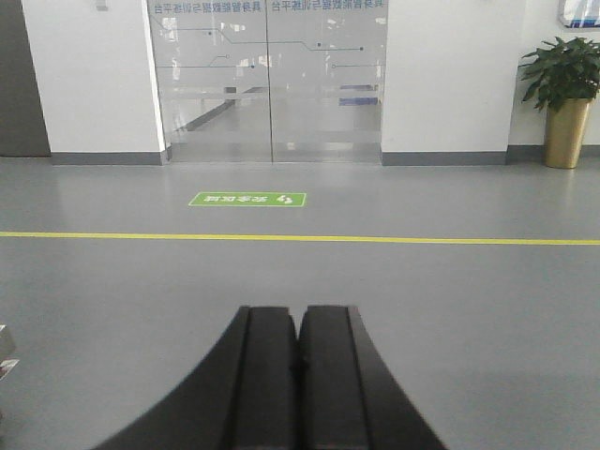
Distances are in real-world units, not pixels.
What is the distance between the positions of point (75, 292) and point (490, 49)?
3.25 meters

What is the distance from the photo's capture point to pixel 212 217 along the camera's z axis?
109.73 inches

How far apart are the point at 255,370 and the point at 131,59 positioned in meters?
4.01

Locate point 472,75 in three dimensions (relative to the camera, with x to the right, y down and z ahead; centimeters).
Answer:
(139.8, -98.3, 356.5)

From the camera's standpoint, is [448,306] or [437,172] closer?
[448,306]

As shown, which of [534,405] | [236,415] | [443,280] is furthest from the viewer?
[443,280]

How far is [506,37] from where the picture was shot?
136.52 inches

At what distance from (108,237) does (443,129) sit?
2625 millimetres

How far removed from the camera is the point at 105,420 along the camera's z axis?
1.31 m

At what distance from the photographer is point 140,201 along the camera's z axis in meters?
3.11

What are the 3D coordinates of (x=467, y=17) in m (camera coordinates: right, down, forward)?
(1.308, -1.379, 3.446)

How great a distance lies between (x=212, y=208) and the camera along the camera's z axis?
2932 millimetres

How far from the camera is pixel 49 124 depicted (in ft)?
12.96

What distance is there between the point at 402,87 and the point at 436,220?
4.601 feet

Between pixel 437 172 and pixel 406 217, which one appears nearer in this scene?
pixel 406 217

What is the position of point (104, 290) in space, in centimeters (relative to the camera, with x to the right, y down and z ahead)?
(-80.0, 37.2, 200.2)

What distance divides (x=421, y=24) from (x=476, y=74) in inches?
22.50

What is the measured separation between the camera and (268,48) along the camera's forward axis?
365.9 cm

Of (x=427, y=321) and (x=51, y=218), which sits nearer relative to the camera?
(x=427, y=321)

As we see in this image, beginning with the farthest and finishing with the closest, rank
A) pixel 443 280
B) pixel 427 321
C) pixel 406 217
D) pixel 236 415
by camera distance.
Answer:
pixel 406 217
pixel 443 280
pixel 427 321
pixel 236 415

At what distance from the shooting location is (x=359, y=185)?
3335 mm

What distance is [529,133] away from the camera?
150.69 inches

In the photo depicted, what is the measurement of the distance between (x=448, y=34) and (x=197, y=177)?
2.19 meters
